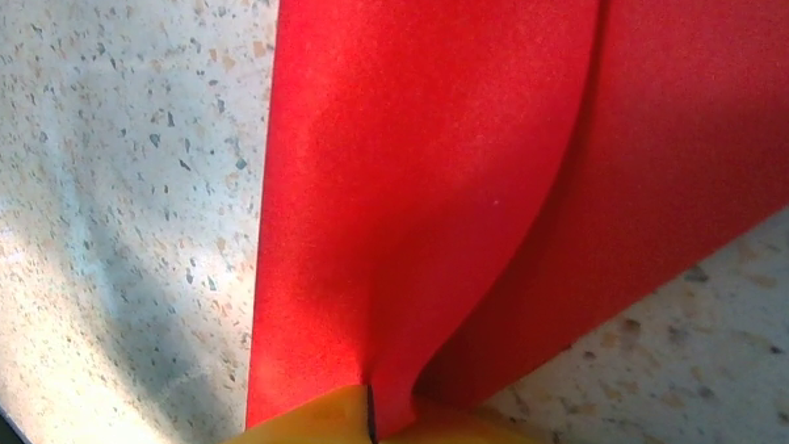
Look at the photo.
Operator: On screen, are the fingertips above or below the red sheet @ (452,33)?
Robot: Below.
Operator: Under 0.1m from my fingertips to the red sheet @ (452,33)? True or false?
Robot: True.
